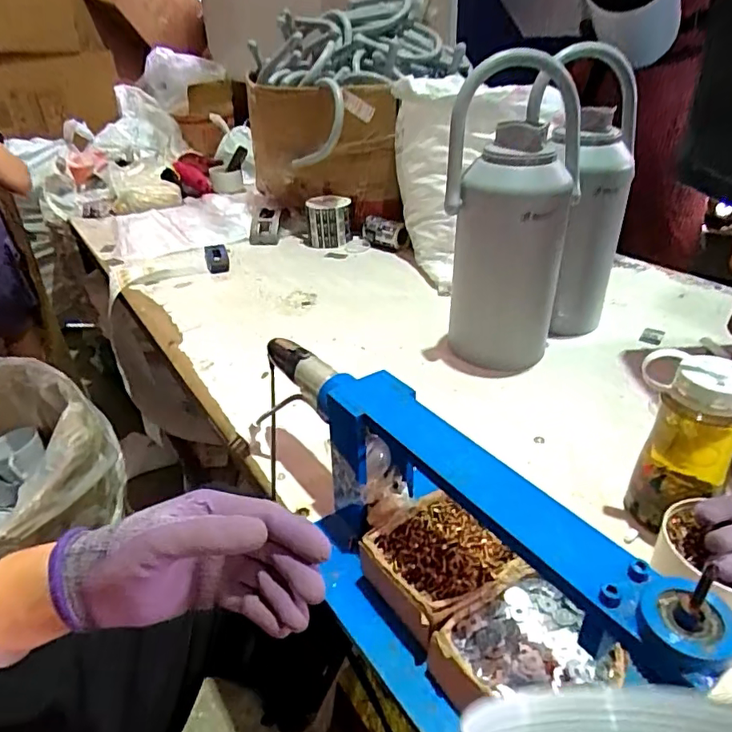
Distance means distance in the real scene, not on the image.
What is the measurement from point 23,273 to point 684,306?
5.228 ft

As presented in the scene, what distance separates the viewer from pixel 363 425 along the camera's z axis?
0.491 metres

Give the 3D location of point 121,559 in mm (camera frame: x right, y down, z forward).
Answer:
(-137, 109, 303)

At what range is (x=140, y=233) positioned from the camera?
1491 millimetres

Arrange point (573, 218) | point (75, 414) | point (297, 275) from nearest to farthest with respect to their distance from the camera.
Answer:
point (573, 218) < point (75, 414) < point (297, 275)

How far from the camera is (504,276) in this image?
82.3cm

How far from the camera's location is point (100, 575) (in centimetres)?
30.6

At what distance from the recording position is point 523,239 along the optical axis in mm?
770

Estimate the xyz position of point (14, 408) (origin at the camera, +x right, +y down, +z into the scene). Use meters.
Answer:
(-0.724, 0.087, 1.109)

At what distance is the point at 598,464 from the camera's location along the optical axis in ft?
2.207

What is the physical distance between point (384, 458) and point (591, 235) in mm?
523

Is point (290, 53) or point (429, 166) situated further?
point (290, 53)

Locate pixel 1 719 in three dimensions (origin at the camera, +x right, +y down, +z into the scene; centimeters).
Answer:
(-30.0, 29.1, 44.3)

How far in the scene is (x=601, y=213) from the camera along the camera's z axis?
31.92 inches

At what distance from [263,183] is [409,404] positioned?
4.024 ft

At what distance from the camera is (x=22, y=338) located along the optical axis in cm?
150.8

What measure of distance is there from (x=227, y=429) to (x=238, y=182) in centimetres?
126.4

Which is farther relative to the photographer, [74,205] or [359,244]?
[74,205]

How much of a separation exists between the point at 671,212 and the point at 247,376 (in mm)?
1069

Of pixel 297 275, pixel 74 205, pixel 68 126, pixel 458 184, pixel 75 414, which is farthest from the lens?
pixel 68 126

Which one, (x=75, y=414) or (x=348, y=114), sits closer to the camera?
(x=75, y=414)

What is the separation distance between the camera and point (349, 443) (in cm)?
51.2

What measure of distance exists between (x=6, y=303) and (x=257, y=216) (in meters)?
0.709
